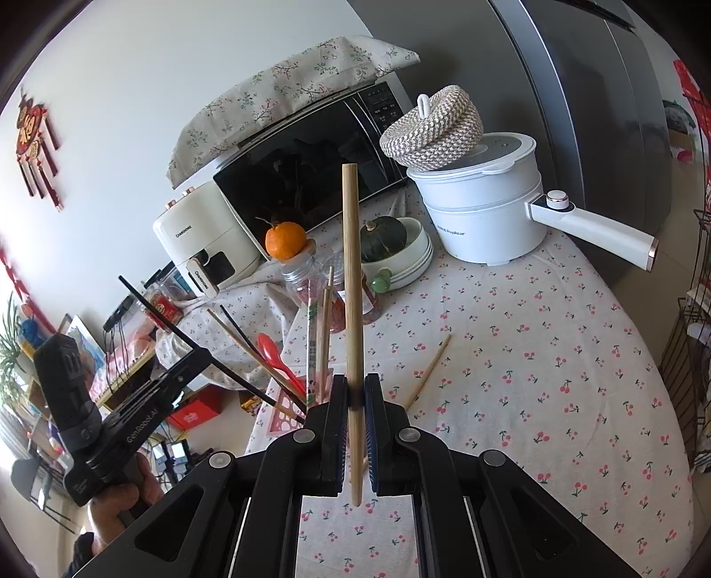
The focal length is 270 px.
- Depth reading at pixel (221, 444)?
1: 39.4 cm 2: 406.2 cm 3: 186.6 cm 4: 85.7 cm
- 4: 85.7 cm
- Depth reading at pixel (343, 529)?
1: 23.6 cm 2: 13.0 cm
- 1: 23.6 cm
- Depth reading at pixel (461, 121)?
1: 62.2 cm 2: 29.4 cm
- 2: 29.4 cm
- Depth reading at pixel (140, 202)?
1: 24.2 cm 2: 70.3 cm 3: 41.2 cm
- 2: 70.3 cm
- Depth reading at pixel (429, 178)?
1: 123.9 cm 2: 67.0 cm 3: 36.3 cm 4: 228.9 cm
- 3: 36.3 cm
